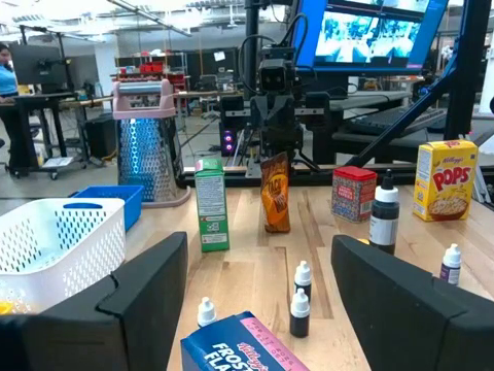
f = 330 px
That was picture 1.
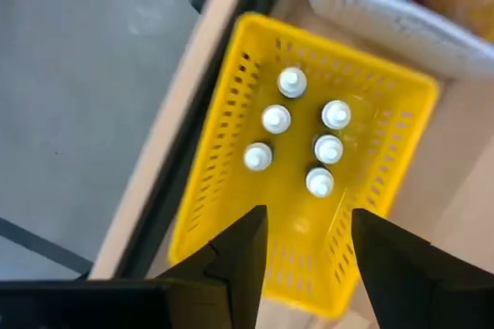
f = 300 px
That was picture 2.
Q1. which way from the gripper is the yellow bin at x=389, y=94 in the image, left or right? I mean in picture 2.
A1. Right

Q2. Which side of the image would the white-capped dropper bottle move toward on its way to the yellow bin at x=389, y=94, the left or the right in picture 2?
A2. Right

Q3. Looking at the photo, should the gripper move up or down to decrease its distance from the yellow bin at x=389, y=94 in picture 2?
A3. Up

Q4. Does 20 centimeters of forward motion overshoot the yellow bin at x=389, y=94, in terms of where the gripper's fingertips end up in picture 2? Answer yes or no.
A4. Yes

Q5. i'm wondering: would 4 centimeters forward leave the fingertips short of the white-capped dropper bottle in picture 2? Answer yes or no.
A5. Yes

